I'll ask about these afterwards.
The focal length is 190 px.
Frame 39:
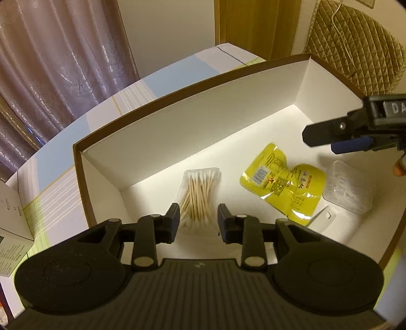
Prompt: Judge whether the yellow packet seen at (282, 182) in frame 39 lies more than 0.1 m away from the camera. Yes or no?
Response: yes

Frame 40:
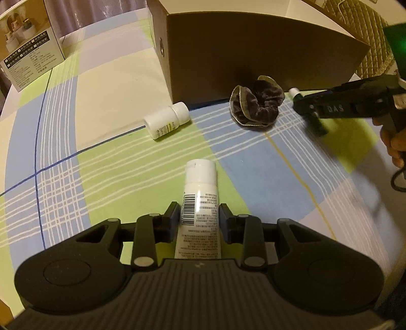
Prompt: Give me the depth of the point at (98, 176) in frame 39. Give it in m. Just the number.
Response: 0.181

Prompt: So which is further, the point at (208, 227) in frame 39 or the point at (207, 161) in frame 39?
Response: point at (207, 161) in frame 39

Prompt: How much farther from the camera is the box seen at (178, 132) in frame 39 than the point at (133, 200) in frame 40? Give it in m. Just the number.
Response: 0.045

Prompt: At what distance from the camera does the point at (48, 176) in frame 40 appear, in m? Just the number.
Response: 0.175

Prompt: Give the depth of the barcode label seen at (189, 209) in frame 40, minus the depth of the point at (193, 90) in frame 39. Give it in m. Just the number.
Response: -0.042

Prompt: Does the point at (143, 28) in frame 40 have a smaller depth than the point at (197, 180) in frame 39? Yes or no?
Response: no

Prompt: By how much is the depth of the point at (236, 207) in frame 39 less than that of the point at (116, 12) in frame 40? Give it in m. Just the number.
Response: 0.692

